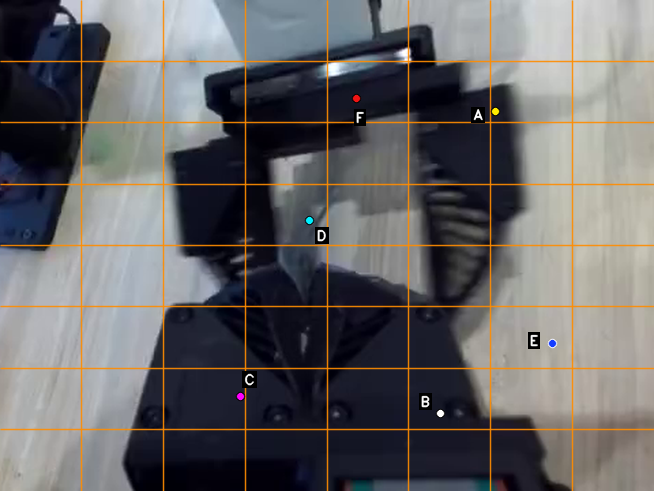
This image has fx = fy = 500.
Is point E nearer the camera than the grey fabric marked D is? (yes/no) Yes
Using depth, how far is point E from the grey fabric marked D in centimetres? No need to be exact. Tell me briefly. Estimated: 16 cm.
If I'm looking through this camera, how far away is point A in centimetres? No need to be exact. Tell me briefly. 20 cm or so.
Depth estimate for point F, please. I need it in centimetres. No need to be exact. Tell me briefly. Point F sits about 20 cm away.
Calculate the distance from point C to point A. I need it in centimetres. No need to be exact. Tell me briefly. About 14 cm apart.
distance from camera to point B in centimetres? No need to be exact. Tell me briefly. It's roughly 11 cm from the lens.
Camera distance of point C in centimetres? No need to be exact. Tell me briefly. 12 cm, roughly.
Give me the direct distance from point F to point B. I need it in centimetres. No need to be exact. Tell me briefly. I'd say 13 cm.
